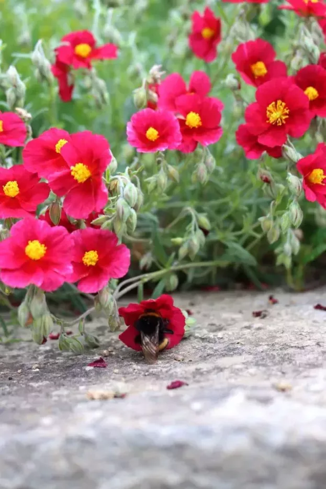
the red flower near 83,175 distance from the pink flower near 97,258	2.7 centimeters
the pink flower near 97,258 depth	25.5 centimeters
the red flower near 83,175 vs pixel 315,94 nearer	The red flower near 83,175
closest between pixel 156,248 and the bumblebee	The bumblebee
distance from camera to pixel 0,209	25.7 centimeters
